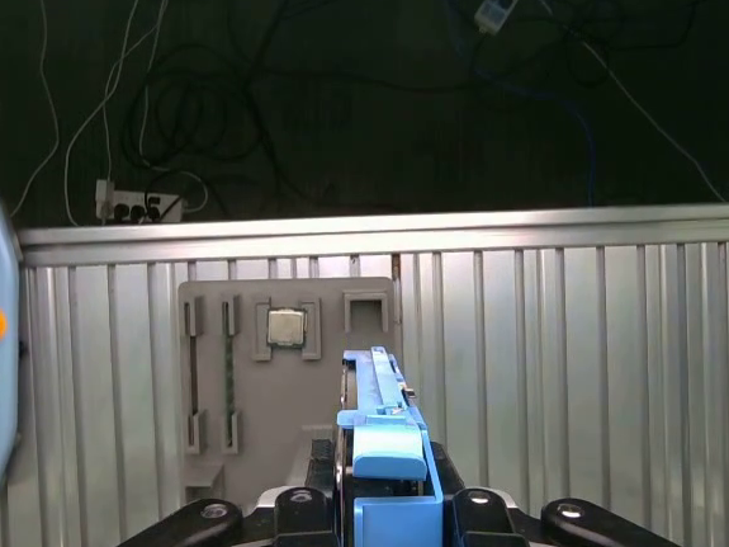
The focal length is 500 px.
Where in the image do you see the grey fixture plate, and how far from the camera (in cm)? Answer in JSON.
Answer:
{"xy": [240, 378], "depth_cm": 47.9}

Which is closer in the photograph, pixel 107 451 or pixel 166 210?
pixel 107 451

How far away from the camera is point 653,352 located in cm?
49.8

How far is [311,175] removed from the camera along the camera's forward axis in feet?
4.35

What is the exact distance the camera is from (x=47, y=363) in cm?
48.5

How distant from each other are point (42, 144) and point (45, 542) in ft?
3.87

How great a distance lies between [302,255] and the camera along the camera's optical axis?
488 mm

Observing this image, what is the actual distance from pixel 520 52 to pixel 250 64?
2.354 ft

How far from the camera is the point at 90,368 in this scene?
0.49m

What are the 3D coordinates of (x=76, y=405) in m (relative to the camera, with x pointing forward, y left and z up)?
(0.487, 0.285, -0.131)

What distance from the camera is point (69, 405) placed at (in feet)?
1.60

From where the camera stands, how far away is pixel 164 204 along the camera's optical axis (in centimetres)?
131.6

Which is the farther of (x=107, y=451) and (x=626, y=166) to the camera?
(x=626, y=166)

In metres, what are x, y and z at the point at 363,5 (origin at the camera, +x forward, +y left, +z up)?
(1.313, 0.004, 0.708)

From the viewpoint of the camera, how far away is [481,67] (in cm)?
132.5

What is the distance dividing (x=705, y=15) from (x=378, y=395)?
1641mm

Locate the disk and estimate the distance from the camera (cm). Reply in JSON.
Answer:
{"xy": [384, 446], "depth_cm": 12.4}

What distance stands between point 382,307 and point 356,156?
3.076 ft
